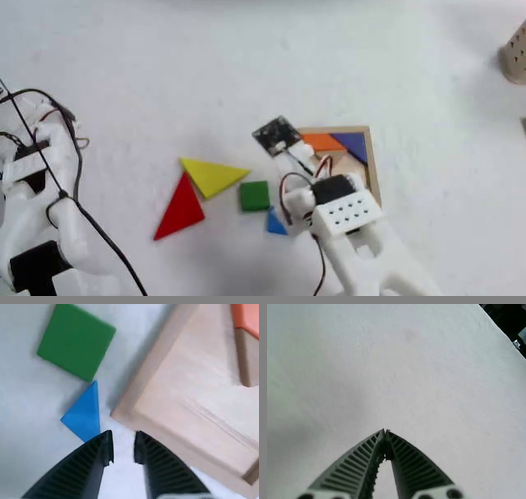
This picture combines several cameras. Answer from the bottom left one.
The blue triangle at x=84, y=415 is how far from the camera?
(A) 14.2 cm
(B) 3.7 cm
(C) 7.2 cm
(A) 14.2 cm
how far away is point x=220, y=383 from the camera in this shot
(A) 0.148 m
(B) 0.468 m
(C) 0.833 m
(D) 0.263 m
(A) 0.148 m
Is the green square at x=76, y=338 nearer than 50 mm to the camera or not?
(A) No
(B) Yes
(A) No
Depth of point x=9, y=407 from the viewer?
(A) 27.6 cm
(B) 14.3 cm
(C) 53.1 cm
(B) 14.3 cm
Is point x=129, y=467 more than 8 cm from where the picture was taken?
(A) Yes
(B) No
(A) Yes
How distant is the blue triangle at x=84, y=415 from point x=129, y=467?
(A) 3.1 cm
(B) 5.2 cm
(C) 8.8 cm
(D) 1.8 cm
(B) 5.2 cm
